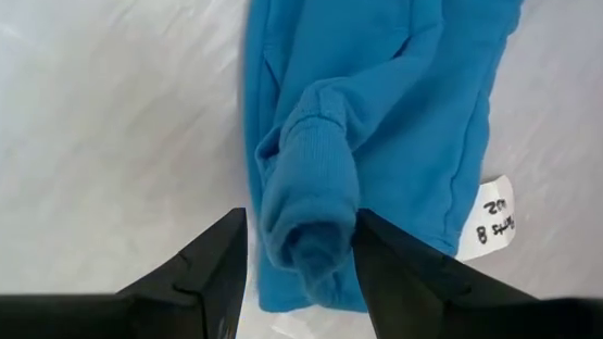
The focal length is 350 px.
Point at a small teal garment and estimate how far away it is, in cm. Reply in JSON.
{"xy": [377, 40], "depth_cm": 16.0}
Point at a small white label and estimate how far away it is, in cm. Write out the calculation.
Location: (488, 233)
Endpoints: (481, 255), (507, 177)
Size in the image = sqrt((507 - 481)^2 + (255 - 177)^2) = 82 px
Actual size ≈ 4.4 cm
Distance from the camera = focal length * actual size / size in the image = 350 * 4.4 / 82 = 18.8 cm
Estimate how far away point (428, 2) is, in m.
0.164
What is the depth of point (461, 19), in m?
0.170
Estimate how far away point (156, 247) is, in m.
0.164
